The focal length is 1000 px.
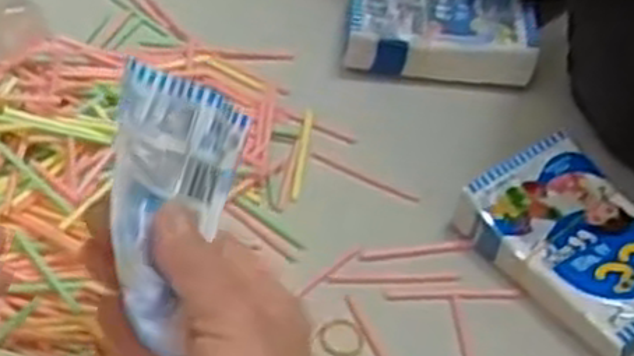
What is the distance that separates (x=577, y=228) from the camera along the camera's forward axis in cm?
49.6

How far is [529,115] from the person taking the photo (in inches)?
22.47

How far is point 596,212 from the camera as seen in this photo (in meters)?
0.504

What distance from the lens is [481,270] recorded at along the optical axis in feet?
1.641

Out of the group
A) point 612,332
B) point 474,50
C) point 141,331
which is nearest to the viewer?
point 141,331

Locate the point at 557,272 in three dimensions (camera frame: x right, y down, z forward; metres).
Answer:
(0.112, 0.045, 0.478)

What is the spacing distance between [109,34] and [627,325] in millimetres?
339

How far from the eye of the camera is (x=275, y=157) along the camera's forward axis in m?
0.543

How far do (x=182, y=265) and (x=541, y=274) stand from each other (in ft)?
0.669

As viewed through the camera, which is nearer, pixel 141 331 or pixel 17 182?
pixel 141 331

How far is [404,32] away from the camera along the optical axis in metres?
0.580

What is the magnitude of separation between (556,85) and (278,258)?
0.653 feet

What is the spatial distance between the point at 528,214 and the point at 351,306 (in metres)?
0.097

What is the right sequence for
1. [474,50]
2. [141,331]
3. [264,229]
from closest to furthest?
[141,331] < [264,229] < [474,50]

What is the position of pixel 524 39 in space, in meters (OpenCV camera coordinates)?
(0.115, -0.077, 0.579)

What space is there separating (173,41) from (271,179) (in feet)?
0.397

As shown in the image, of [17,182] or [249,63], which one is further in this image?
[249,63]

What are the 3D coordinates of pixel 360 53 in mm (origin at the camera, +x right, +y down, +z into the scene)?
(25, -71, 582)

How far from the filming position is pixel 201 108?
371 millimetres

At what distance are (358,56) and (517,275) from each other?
0.167m

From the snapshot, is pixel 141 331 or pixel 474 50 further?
pixel 474 50

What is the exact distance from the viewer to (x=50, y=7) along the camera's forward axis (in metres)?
0.614

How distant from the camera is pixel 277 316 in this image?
0.343 metres
